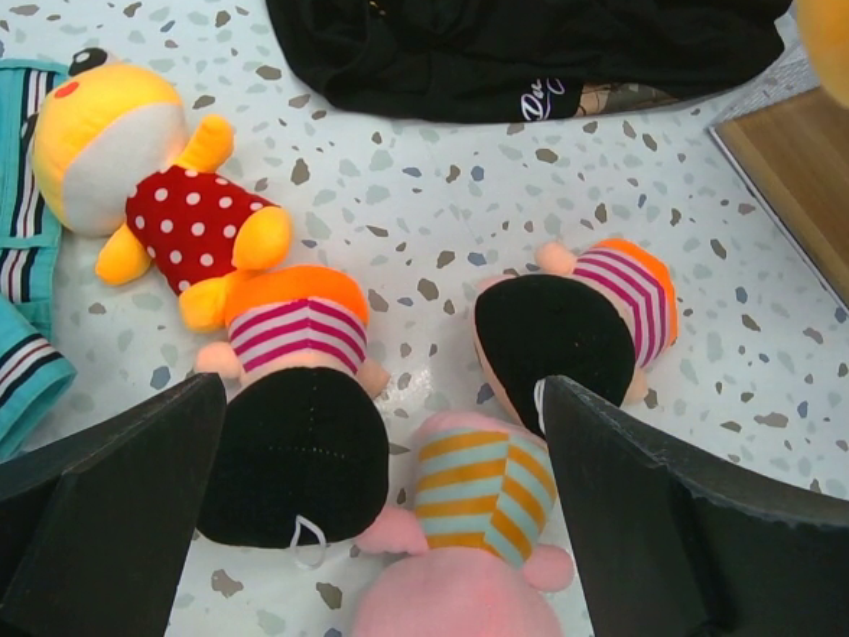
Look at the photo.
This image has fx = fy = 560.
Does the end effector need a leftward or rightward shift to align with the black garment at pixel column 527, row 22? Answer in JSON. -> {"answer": "right"}
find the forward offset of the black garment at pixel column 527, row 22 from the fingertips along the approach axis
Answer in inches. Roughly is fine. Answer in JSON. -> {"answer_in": 17}
